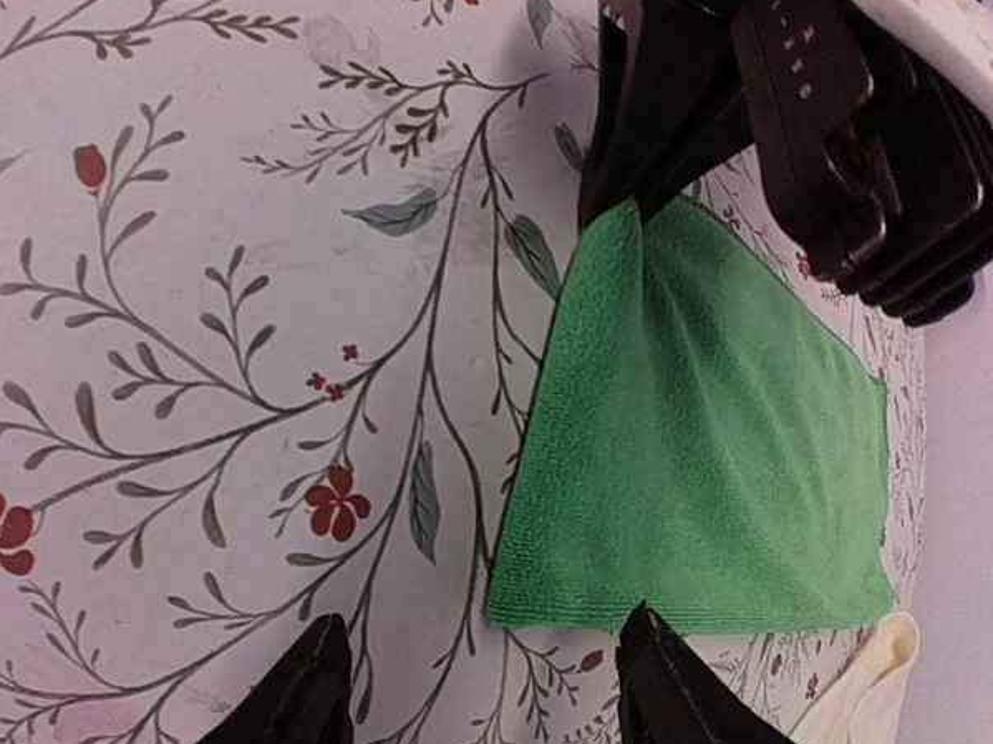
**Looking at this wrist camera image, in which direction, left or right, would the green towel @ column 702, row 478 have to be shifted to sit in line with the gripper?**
left

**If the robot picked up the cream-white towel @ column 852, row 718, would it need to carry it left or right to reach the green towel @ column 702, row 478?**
left

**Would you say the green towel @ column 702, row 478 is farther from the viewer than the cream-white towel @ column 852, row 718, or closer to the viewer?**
closer

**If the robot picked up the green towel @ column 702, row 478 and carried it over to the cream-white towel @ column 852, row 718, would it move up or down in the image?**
down

